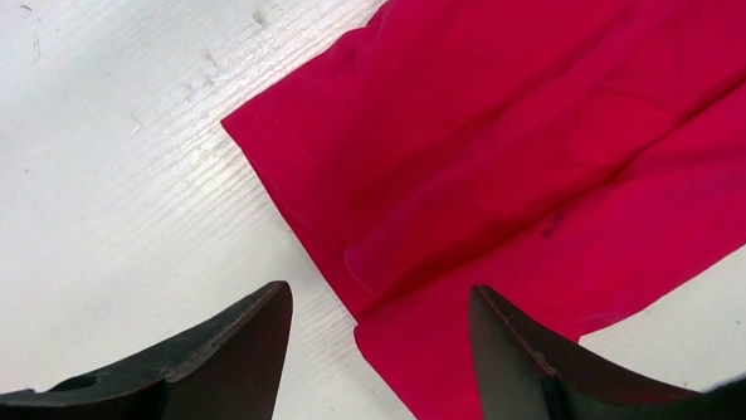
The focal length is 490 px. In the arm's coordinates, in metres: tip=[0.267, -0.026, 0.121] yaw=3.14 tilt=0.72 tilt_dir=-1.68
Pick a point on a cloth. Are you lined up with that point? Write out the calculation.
Cloth: at (560, 123)
Going straight down, the gripper lands at: (369, 239)
Gap right in the picture ≈ 0.095 m
Gap up in the picture ≈ 0.057 m
Picture right, in the arm's axes = (cos(yaw), sin(yaw)) = (cos(3.14), sin(3.14)) = (-1.000, 0.002)
Picture up, in the arm's axes = (-sin(yaw), cos(yaw)) = (-0.002, -1.000)
Move = gap right * picture right + gap up * picture up = 0.095 * (-1.000, 0.002) + 0.057 * (-0.002, -1.000) = (-0.095, -0.057) m
Target = tip + move = (0.267, -0.026) + (-0.095, -0.057) = (0.172, -0.083) m
Distance to move = sqrt((-0.095)^2 + (-0.057)^2) = 0.111 m
Lined up (within 0.02 m)? 0.111 >= 0.02, so no
